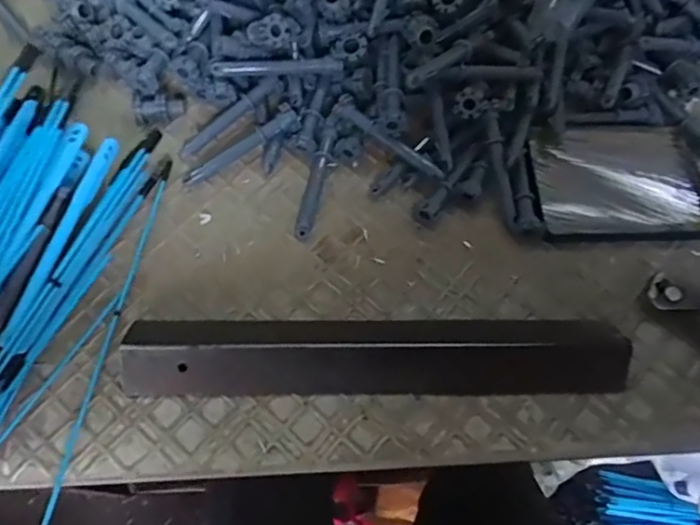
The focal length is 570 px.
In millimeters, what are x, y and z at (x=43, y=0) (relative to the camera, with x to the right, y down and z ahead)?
(-261, -223, 475)

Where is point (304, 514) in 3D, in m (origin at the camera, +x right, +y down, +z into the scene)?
(-0.043, 0.236, 0.534)

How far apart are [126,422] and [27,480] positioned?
0.063 metres

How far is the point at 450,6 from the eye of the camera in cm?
42.3

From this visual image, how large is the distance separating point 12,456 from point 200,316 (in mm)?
137

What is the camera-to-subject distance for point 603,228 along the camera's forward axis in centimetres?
42.2

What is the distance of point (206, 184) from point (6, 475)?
22.6 cm

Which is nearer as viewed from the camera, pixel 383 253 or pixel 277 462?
pixel 277 462

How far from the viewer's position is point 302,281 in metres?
0.393

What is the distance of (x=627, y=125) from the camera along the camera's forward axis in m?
0.446

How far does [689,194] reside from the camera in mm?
433

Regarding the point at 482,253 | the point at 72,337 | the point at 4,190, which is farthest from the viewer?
the point at 482,253

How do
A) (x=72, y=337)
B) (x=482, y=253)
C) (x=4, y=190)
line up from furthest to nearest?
1. (x=482, y=253)
2. (x=72, y=337)
3. (x=4, y=190)

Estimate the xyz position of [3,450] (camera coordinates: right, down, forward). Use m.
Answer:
(-0.207, 0.112, 0.333)

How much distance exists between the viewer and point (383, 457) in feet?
1.147

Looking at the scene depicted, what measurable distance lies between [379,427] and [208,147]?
240 mm

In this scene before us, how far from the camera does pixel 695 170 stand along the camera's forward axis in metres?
0.443

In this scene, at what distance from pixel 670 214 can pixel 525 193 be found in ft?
0.361

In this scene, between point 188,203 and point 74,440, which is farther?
point 188,203

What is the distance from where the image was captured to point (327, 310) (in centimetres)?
38.6

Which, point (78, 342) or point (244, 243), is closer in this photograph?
point (78, 342)

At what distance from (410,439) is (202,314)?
15.7 centimetres

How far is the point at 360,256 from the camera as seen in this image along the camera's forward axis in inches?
15.94
